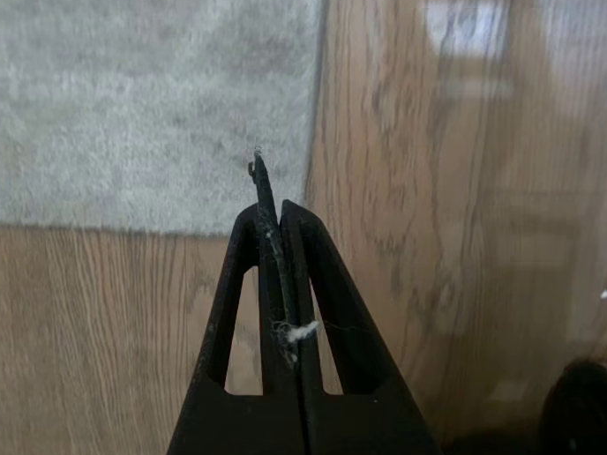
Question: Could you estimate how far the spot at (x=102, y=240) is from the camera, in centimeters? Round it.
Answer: Approx. 50 centimeters

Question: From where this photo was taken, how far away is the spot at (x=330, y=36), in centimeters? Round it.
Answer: Approx. 46 centimeters

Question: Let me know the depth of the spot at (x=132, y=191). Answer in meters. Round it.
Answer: Approx. 0.47 meters

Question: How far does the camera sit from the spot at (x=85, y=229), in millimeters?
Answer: Approx. 491 millimeters

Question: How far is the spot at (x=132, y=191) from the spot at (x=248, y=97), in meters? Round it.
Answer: Approx. 0.12 meters

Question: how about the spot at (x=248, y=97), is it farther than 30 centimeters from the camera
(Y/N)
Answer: Y

